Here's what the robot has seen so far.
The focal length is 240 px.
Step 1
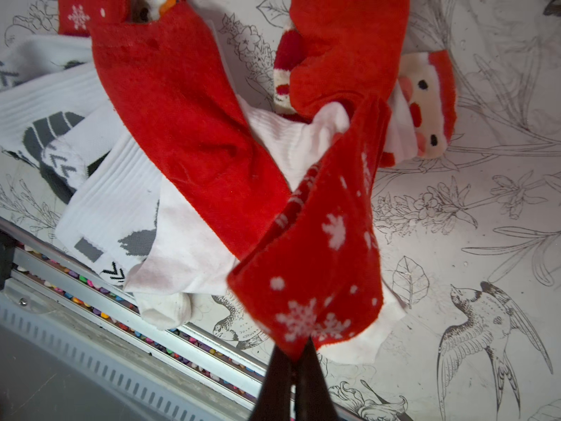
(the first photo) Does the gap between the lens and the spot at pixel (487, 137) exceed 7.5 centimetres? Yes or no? yes
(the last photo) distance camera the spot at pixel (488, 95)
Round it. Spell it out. eighteen centimetres
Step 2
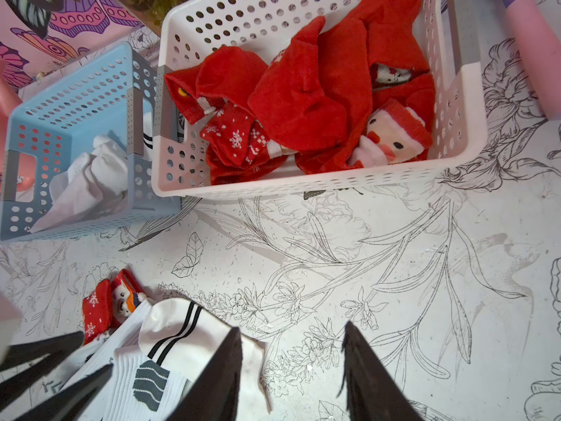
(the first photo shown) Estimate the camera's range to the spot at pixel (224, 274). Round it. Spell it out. twenty-four centimetres
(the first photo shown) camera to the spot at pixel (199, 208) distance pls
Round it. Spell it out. twenty-one centimetres
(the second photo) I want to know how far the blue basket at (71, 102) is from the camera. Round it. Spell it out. forty centimetres
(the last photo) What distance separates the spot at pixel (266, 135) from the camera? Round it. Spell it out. twenty-six centimetres
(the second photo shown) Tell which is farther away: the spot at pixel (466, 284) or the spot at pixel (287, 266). the spot at pixel (287, 266)
